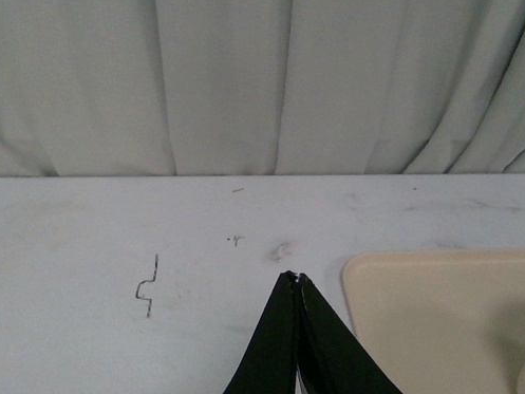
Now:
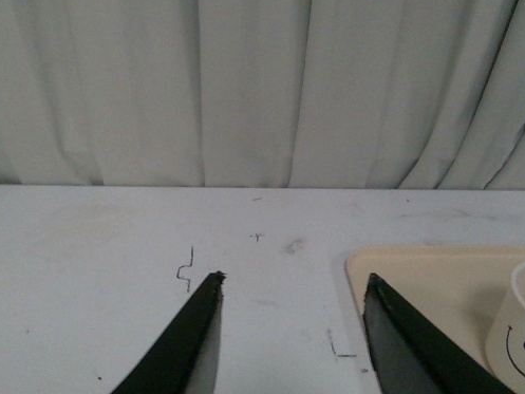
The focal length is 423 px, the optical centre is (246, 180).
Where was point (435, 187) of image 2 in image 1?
[447, 171]
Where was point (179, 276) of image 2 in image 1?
[138, 295]
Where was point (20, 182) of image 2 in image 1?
out of view
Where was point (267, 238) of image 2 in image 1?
[248, 241]
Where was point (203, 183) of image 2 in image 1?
[174, 171]
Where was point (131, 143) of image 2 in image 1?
[82, 127]
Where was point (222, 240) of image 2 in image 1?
[193, 245]
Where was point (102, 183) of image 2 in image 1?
[56, 173]
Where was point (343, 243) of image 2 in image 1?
[339, 246]
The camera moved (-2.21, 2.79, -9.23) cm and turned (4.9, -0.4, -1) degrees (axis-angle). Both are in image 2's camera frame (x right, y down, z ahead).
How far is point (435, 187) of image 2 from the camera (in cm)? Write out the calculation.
In image 1: (447, 171)
Lens distortion: small
Without the rotation = (447, 171) rotated by (-4.9, 0.4, 1) degrees = (451, 211)
Shift in y = 211 − 187 = 24 px
Pixels from centre = 211 − 180 = 31 px
Depth = (focal length × move down − pixels from centre × move ahead) ÷ shift = (423 × 2.79 − 31 × (-9.23)) ÷ 24 = (1180.17 − (-286.13)) ÷ 24 = 1466.3 ÷ 24 = 61.1 cm
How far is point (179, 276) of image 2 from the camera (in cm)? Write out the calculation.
In image 1: (138, 295)
Lens distortion: small
Without the rotation = (138, 295) rotated by (-4.9, 0.4, 1) degrees = (136, 333)
Shift in y = 333 − 276 = 57 px
Pixels from centre = 333 − 180 = 153 px
Depth = (focal length × move down − pixels from centre × move ahead) ÷ shift = (423 × 2.79 − 153 × (-9.23)) ÷ 57 = (1180.17 − (-1412.19)) ÷ 57 = 2592.36 ÷ 57 = 45.5 cm
